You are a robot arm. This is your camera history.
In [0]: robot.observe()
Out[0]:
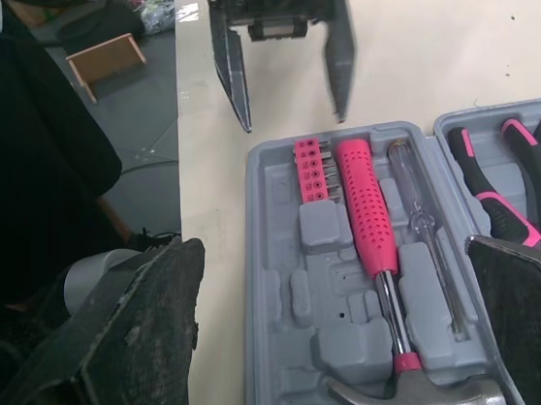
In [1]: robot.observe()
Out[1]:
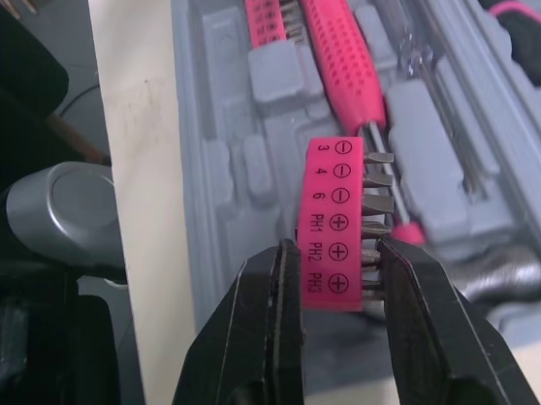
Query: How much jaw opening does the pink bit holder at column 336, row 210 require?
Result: 0.7 inches.
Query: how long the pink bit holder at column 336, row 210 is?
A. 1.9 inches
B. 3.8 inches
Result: A
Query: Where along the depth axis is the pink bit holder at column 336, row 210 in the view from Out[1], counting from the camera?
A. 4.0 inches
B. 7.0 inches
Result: A
